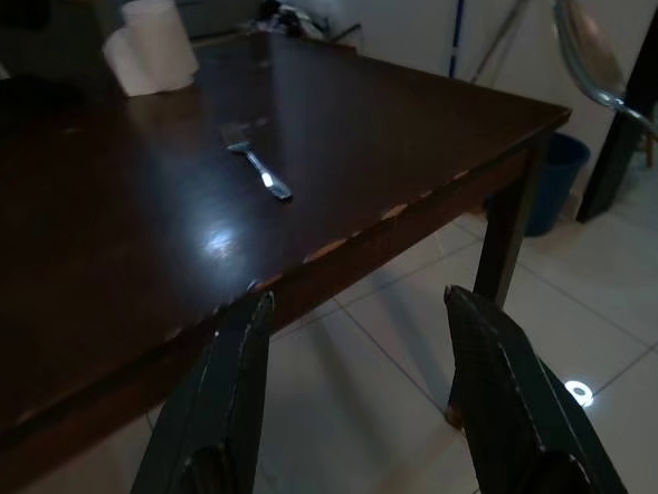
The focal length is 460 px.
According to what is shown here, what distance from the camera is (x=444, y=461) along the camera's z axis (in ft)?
2.88

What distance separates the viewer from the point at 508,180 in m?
0.52

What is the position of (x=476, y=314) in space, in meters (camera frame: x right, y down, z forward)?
(0.030, 0.014, 0.095)

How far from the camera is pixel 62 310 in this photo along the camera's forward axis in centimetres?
29.2

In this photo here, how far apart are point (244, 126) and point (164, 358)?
0.33 m

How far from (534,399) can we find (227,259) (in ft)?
0.91

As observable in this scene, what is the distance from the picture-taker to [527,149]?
51.7cm

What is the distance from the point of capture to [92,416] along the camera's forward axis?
26.3 centimetres

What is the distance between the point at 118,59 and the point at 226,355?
72.0 centimetres

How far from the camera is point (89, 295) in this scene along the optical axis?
0.30m

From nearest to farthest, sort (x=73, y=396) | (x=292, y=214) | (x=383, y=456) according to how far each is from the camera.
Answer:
(x=73, y=396)
(x=292, y=214)
(x=383, y=456)

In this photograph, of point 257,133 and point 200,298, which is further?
point 257,133

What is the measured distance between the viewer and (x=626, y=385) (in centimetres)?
101.4

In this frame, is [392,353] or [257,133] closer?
[257,133]

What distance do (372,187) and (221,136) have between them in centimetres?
20.0

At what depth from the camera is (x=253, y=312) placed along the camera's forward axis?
103 mm

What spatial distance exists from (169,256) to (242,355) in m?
0.27

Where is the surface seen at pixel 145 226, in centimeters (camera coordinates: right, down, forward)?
(-15.0, -1.7, 36.9)

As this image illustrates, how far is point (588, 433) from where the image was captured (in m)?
0.07

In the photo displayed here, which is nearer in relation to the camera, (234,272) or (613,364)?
(234,272)

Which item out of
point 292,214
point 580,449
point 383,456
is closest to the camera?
point 580,449

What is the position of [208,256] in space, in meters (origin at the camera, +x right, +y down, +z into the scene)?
(-0.089, 0.007, 0.334)

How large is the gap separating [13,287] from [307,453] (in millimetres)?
713
